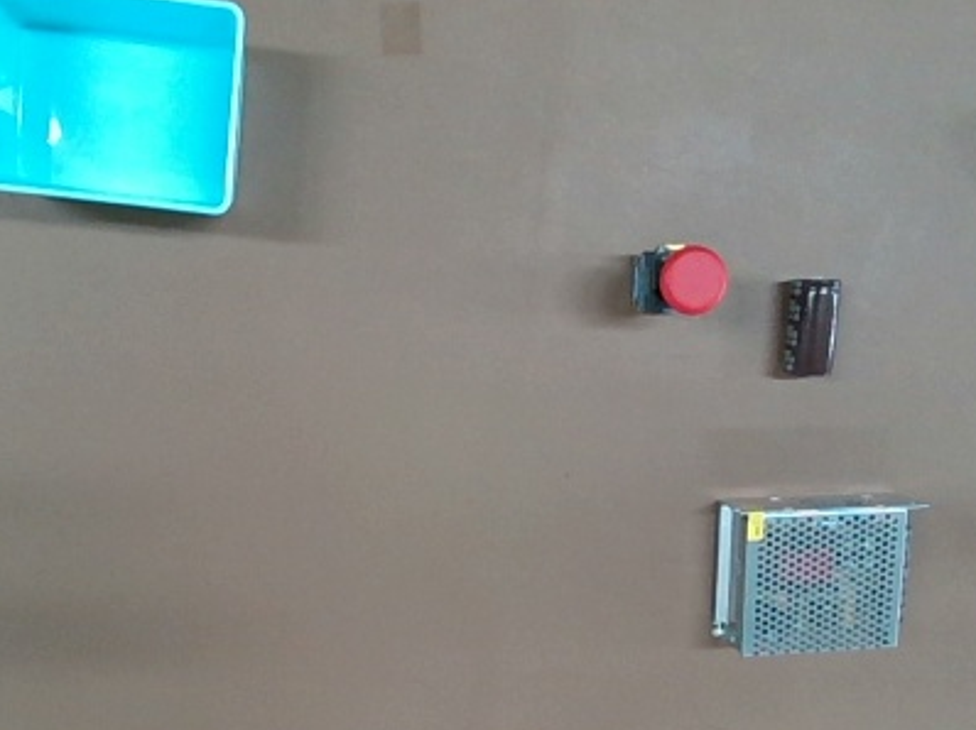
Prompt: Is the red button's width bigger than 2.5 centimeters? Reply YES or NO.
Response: YES

